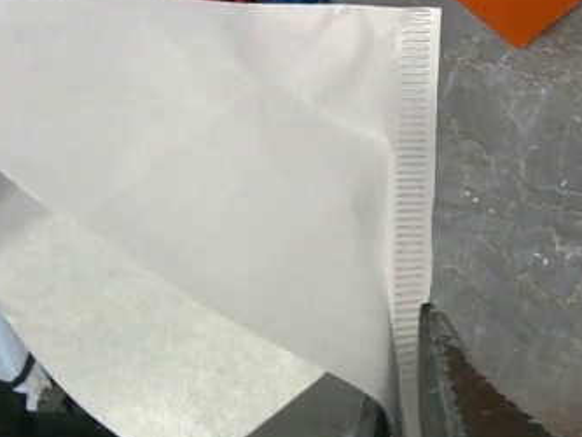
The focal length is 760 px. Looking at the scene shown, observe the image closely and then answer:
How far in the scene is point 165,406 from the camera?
15.9 cm

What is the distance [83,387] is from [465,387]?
0.318 feet

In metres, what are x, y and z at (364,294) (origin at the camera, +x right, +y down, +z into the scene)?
(0.013, 0.013, 0.132)

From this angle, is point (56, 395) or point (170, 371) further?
point (56, 395)

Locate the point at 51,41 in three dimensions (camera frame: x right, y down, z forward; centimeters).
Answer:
(-3.8, -2.9, 13.1)

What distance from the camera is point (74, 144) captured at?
12.9 centimetres

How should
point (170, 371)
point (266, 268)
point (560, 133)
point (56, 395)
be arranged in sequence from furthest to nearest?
1. point (56, 395)
2. point (560, 133)
3. point (170, 371)
4. point (266, 268)

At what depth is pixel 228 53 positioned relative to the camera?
13.9 cm

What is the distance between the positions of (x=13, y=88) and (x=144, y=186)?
0.082 feet

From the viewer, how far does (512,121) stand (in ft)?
1.389

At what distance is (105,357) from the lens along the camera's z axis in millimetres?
165

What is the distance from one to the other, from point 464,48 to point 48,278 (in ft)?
1.164

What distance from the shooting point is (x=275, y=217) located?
13.2cm

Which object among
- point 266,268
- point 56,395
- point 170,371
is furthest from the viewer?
point 56,395

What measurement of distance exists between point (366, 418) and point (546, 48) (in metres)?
0.377

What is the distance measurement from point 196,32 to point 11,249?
6.6 centimetres

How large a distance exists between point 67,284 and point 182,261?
48mm

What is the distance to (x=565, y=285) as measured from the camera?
1.223 ft

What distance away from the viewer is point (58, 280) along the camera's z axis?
16.8cm

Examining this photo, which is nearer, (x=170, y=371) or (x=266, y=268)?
(x=266, y=268)

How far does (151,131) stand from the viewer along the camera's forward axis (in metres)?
0.132

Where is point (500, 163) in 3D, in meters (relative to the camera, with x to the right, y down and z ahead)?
(0.121, -0.032, 0.422)
